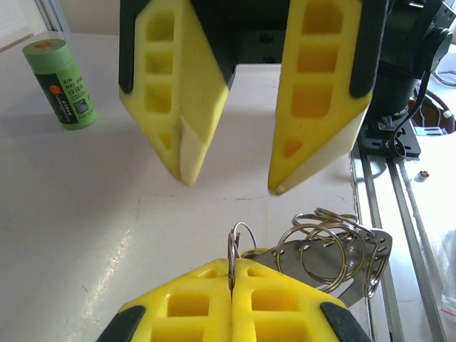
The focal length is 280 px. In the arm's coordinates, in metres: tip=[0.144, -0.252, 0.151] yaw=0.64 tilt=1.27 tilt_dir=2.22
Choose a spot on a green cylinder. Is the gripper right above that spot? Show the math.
Green cylinder: at (50, 57)
Where the gripper would land: below the image
Offset right in the image ≈ -0.212 m
Offset up in the image ≈ 0.281 m
Image right, in the arm's axes = (cos(yaw), sin(yaw)) = (cos(0.64), sin(0.64)) = (0.802, 0.597)
Image up, in the arm's axes = (-sin(yaw), cos(yaw)) = (-0.597, 0.802)
Move = offset right × image right + offset up × image up = -0.212 × (0.802, 0.597) + 0.281 × (-0.597, 0.802) = (-0.338, 0.099) m
New position = tip + move = (0.144, -0.252) + (-0.338, 0.099) = (-0.194, -0.153) m
Length of the move = √((-0.338)² + 0.099²) = 0.352 m
Lined up (within 0.02 m)? 0.352 ≥ 0.02, so no
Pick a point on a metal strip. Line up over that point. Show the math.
Metal strip: at (423, 281)
Where the gripper would land: below the image
Offset right in the image ≈ 0.157 m
Offset up in the image ≈ 0.063 m
Image right, in the arm's axes = (cos(yaw), sin(yaw)) = (cos(0.64), sin(0.64)) = (0.802, 0.597)
Image up, in the arm's axes = (-sin(yaw), cos(yaw)) = (-0.597, 0.802)
Move = offset right × image right + offset up × image up = 0.157 × (0.802, 0.597) + 0.063 × (-0.597, 0.802) = (0.088, 0.144) m
New position = tip + move = (0.144, -0.252) + (0.088, 0.144) = (0.232, -0.108) m
Length of the move = √(0.088² + 0.144²) = 0.169 m
Lined up to begin with (within 0.02 m)? 0.169 ≥ 0.02, so no
